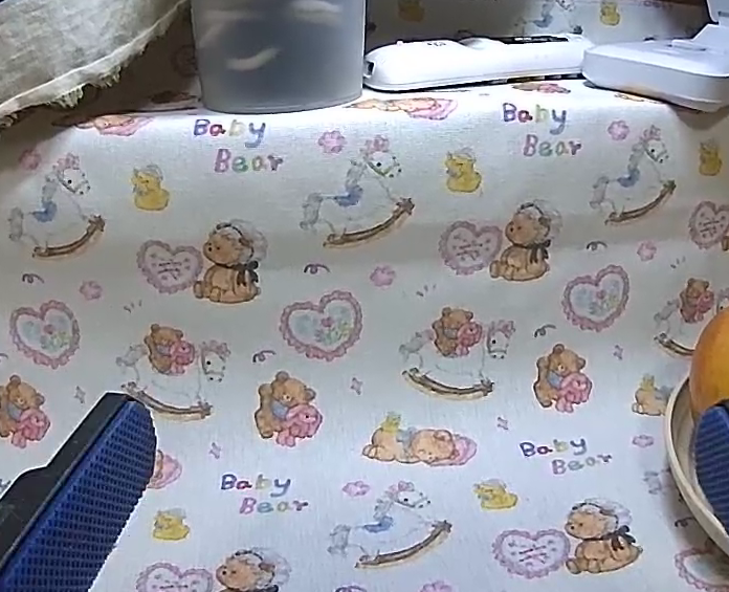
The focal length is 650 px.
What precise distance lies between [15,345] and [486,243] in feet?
0.750

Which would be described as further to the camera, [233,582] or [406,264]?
[406,264]

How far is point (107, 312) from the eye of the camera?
0.916 feet

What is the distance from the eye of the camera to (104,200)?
0.255 meters

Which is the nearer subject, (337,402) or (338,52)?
(338,52)

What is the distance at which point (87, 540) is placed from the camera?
0.294 ft

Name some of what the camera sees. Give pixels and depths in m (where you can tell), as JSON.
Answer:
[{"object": "lit white desk lamp", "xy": [686, 60], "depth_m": 0.271}, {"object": "white remote", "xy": [477, 60], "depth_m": 0.306}, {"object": "plate", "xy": [681, 437]}]

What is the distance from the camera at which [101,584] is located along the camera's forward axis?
0.213 meters

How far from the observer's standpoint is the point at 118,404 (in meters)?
0.107

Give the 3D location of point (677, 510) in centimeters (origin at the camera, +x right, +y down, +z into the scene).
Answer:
(12.5, 9.2, 23.3)

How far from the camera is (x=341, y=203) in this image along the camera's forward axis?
26.8 centimetres

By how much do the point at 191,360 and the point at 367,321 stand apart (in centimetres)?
8.4

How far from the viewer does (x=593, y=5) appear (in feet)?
1.183

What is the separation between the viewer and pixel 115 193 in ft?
0.838

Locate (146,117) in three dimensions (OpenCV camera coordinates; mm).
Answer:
(-96, -74, 260)

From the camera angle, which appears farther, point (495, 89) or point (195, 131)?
point (495, 89)

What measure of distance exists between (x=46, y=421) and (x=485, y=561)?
0.208m

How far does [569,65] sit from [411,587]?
26.7cm
